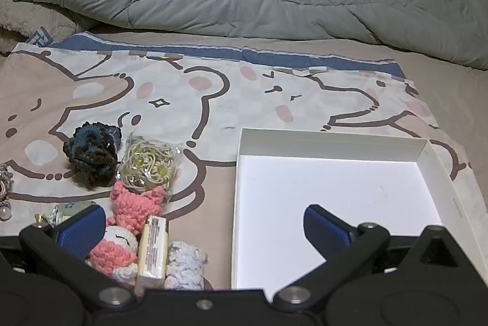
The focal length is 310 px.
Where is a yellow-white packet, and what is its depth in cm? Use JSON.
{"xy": [153, 251], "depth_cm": 27.6}
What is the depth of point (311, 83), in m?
0.591
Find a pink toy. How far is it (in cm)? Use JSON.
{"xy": [135, 204], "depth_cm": 32.9}
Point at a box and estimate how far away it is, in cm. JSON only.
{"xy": [337, 183], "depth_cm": 40.5}
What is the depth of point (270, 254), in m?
0.330
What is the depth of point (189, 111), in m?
0.525
